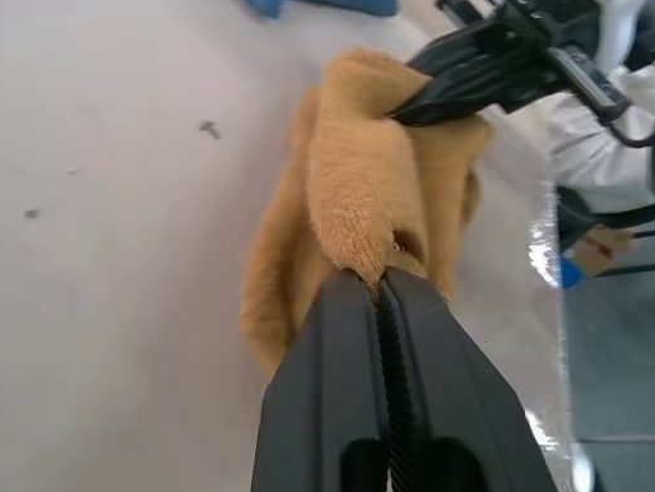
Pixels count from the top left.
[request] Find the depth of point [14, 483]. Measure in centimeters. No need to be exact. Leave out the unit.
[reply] 9
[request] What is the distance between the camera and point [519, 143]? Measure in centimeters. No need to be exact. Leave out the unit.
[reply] 36
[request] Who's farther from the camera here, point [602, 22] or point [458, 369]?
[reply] point [602, 22]
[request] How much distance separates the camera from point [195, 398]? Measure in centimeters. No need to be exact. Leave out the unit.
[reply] 12
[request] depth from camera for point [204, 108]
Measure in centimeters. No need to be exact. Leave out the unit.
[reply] 18
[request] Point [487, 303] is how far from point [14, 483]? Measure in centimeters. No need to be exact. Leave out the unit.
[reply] 17
